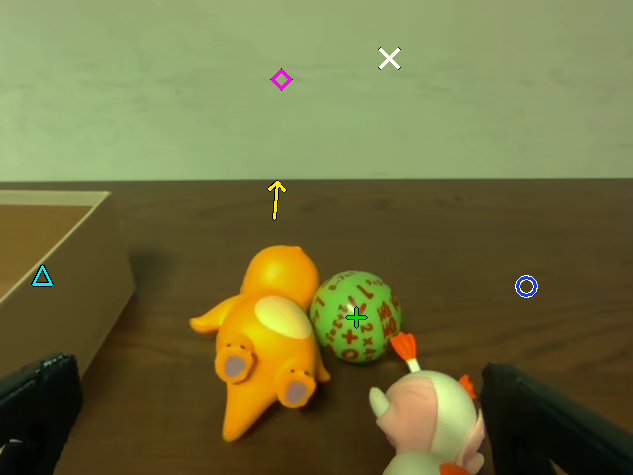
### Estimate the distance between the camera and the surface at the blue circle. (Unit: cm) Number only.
40.6

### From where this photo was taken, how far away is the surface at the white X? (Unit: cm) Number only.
54.9

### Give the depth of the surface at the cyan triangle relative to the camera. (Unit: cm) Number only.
25.4

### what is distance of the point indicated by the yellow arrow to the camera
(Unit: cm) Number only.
61.1

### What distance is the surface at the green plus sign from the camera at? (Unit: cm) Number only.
28.5

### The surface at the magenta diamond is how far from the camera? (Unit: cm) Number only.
55.6

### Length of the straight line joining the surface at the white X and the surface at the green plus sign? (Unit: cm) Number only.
38.9

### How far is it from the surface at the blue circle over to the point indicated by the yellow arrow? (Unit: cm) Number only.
34.3

